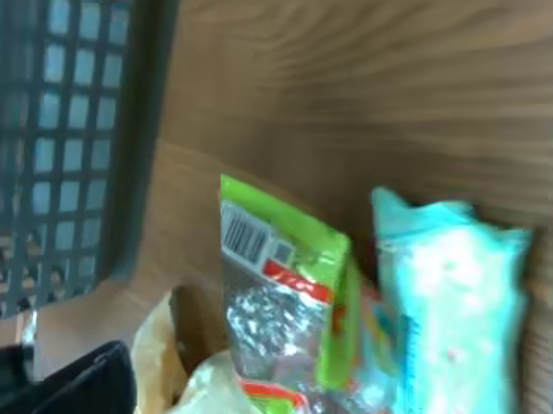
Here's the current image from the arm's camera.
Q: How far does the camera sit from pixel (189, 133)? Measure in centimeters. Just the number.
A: 43.9
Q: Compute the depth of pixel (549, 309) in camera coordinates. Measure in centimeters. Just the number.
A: 20.9
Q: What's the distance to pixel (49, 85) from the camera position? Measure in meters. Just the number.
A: 0.401
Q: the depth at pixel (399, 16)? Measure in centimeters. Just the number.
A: 26.4
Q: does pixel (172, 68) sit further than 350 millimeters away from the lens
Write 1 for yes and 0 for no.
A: 1
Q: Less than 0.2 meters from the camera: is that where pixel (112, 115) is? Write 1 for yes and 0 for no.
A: 0
